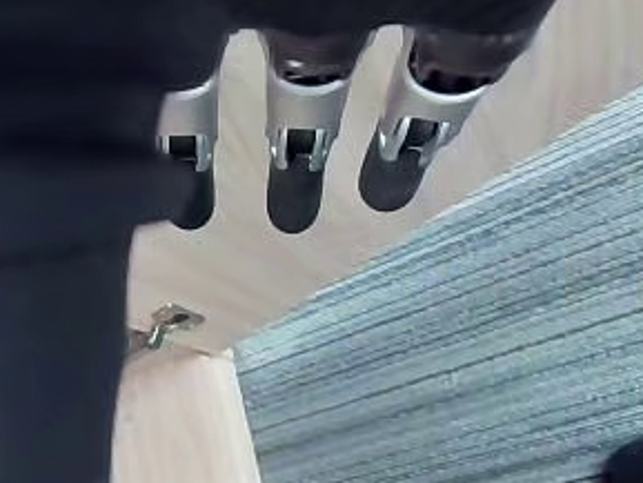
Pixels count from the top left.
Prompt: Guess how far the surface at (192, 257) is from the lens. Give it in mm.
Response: Around 500 millimetres.

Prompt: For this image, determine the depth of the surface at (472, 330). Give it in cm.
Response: The camera is 62.4 centimetres from the surface at (472, 330).

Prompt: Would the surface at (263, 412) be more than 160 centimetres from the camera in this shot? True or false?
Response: False.

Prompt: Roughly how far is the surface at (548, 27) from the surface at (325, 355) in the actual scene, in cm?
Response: Looks like 32.6 centimetres.

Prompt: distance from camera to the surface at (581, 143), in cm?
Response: Estimated at 64.5 centimetres.

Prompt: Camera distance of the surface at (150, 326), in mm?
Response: I'd estimate 568 millimetres.

